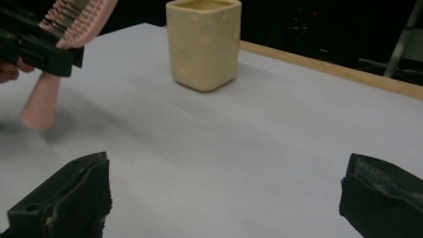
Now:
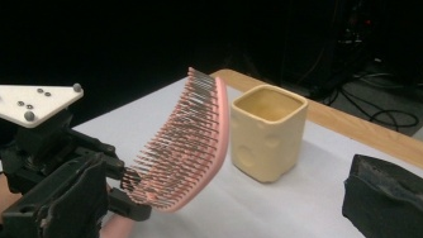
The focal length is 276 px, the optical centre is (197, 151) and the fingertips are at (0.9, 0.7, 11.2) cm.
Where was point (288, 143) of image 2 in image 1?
[224, 44]
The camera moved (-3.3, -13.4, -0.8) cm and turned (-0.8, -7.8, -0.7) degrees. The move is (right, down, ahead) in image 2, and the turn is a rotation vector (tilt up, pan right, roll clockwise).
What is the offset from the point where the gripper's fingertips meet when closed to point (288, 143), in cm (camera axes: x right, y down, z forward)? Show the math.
Same point in image 1: (224, 44)
Lens distortion: small
With the camera's turn undone = (224, 44) rotated by (0.8, 7.8, 0.7) degrees = (264, 38)
Shift in y = 38 − 143 = -105 px
Pixels from centre = 38 − 151 = -113 px
Depth = (focal length × move down − pixels from centre × move ahead) / shift = (276 × (-13.4) − (-113) × (-0.8)) / (-105) = (-3698.4 − 90.4) / (-105) = -3788.8 / (-105) = 36.1 cm
Right of the camera = (x − centre x) × depth / focal length = (288 − 197) × 36.1 / 276 = 11.9 cm
Down from the camera = (y − centre y) × depth / focal length = (143 − 151) × 36.1 / 276 = -1.0 cm
Offset = (right, down, depth) − fingertips = (11.9, -1.0, 36.1) − (0.9, 0.7, 11.2) = (11.0, -1.7, 24.9) cm
If I closed now, would that point be between the fingertips? no
